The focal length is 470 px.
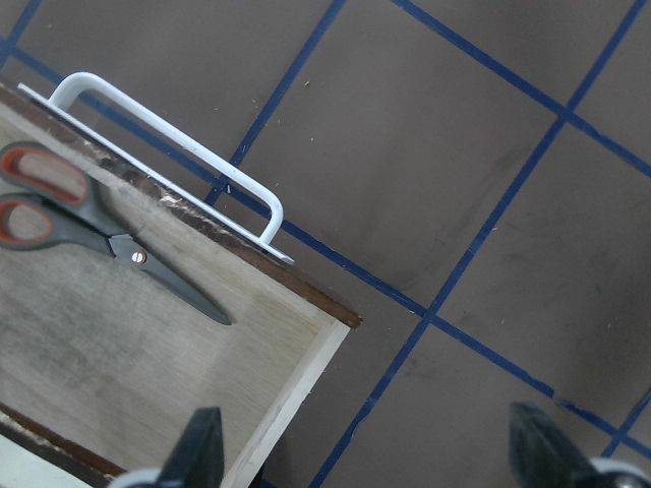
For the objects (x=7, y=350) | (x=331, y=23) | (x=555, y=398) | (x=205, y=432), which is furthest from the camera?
(x=555, y=398)

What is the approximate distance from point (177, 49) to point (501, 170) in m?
0.332

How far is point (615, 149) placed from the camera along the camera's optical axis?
1.508 ft

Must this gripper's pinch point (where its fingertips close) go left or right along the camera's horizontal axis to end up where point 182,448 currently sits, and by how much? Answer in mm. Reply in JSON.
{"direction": "left", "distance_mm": 49}

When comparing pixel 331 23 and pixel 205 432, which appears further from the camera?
pixel 331 23

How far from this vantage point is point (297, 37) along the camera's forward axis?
44.7 centimetres

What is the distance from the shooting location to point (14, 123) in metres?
0.310

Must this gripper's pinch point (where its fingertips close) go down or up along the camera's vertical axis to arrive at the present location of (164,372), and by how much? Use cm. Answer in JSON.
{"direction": "down", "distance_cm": 3.3}

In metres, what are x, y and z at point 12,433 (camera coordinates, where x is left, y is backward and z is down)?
(0.206, -0.308, 0.123)

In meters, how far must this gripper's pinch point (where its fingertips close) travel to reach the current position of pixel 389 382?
0.329

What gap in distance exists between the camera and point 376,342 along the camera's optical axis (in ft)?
1.549

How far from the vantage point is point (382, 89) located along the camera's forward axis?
1.482 feet

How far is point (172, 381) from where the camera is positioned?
33.8 cm

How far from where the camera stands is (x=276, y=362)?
13.13 inches

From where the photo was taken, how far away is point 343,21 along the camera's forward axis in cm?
44.6

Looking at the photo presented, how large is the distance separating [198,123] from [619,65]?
409 mm

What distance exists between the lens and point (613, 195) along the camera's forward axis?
463 millimetres

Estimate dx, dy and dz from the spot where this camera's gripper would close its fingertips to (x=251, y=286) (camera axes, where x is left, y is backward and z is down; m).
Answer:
(0.065, -0.169, -0.030)

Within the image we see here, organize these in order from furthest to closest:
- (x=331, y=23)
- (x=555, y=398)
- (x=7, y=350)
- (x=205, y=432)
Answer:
(x=555, y=398) > (x=331, y=23) > (x=7, y=350) > (x=205, y=432)

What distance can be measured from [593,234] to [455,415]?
228 millimetres

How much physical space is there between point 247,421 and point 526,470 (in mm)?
240

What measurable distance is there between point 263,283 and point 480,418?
0.986 feet

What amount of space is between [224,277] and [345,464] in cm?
26.8

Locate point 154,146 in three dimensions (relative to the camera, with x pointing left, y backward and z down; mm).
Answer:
(166, -453, -95)

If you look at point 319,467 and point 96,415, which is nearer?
point 96,415

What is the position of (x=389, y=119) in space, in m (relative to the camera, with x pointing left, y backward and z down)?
(-0.060, -0.454, -0.122)

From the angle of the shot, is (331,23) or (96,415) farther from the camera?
(331,23)
